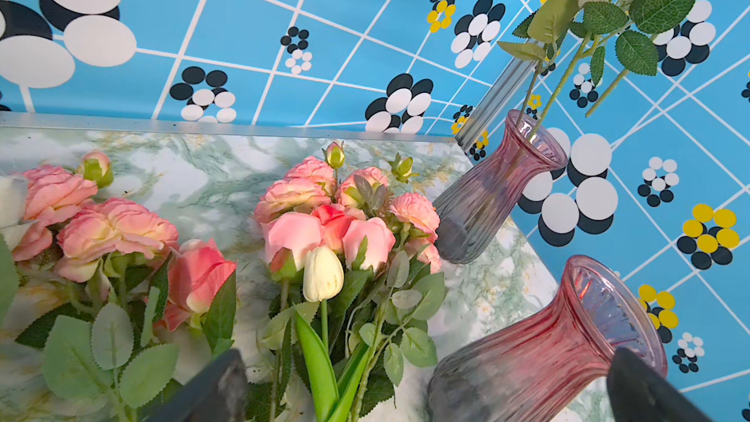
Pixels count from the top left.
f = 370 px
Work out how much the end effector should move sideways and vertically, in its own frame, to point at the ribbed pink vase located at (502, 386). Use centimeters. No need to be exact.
The gripper should go 7 cm right and 22 cm down.
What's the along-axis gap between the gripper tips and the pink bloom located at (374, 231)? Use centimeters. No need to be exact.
Roughly 25 cm ahead of the tips.
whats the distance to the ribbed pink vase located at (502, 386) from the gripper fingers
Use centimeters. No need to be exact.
Approximately 27 cm.
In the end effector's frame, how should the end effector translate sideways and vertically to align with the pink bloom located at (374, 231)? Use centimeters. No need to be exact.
To line the gripper up with the pink bloom located at (374, 231) in its own frame, it should move 5 cm left and 15 cm down.
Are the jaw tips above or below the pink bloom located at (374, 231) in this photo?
In the photo, the jaw tips are below the pink bloom located at (374, 231).
